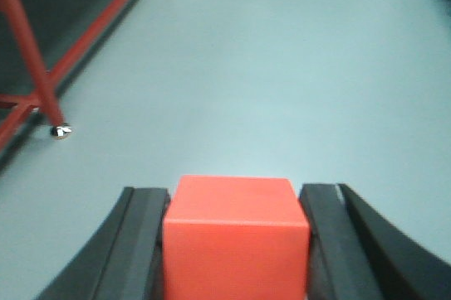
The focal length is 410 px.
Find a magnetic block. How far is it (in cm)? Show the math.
Pixel: (236, 249)
Edges: (163, 244), (309, 244)
Size in the image = 309 − 163 = 146 px
Physical size ≈ 3.5 cm
Depth = focal length × physical size / size in the image = 410 × 3.5 / 146 = 9.8 cm
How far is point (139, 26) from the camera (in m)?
2.225
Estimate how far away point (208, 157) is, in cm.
148.6
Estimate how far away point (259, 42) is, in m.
2.073
